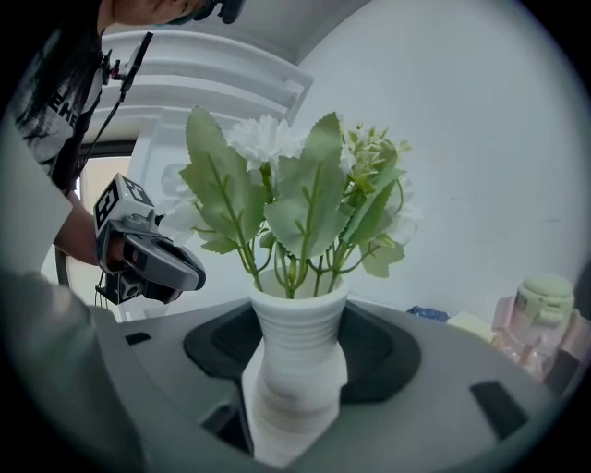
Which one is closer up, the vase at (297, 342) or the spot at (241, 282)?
vase at (297, 342)
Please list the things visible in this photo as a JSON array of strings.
["vase", "artificial-looking flowers", "green leaves", "person", "hand-held gripper device", "pink and green container", "wall"]
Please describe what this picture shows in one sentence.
A fisheye view shows a white vase holding white flowers and green leaves in front of a gripper, with a person holding a hand-held device on the left and a pale wall behind.
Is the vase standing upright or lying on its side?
Standing upright.
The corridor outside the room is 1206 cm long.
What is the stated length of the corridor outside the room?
1206 cm.
